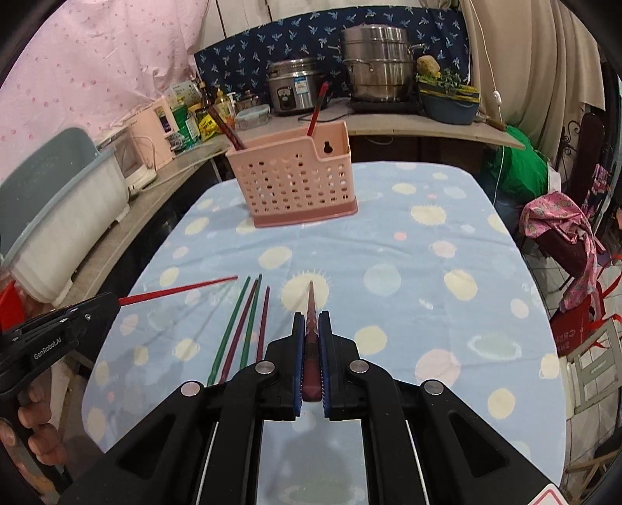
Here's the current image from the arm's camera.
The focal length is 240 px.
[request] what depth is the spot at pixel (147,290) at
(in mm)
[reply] approx. 364 mm
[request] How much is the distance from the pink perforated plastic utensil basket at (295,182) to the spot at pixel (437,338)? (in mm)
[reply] approx. 292 mm
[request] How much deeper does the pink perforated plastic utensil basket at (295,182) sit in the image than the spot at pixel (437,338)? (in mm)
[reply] approx. 134 mm
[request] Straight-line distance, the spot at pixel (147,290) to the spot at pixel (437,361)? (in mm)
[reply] approx. 458 mm
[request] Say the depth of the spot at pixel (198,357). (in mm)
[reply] approx. 261 mm
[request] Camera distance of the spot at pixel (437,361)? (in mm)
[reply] approx. 206 mm
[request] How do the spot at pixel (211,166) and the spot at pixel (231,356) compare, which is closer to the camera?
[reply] the spot at pixel (231,356)
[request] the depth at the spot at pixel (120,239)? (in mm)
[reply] approx. 394 mm
